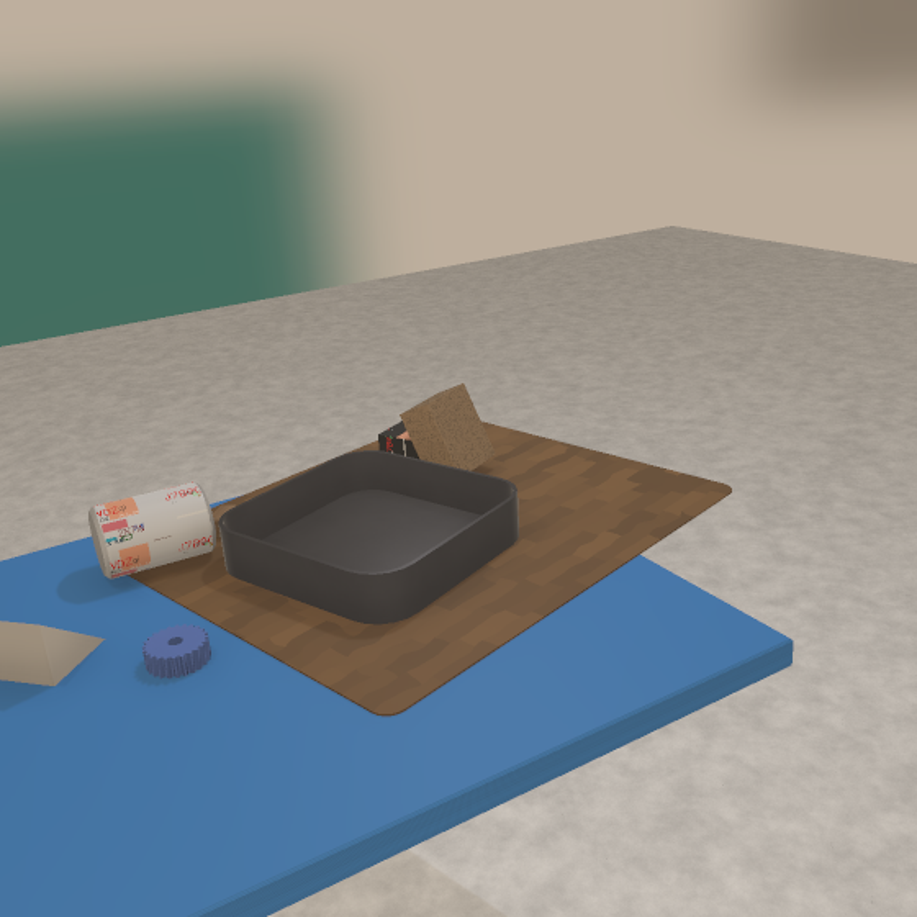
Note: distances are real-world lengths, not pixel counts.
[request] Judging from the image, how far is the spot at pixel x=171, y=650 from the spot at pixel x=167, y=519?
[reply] 7.3 in.
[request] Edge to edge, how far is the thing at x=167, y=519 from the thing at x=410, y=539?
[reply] 0.4 in.
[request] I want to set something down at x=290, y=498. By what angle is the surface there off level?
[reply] 90 degrees.
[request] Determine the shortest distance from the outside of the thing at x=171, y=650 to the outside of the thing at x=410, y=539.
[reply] 3.8 in.
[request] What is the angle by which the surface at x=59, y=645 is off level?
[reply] 90 degrees.
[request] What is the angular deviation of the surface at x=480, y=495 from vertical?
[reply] 0 degrees.
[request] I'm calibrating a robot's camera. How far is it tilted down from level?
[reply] 22 degrees.
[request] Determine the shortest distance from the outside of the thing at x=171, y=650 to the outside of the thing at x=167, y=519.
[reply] 5.1 in.
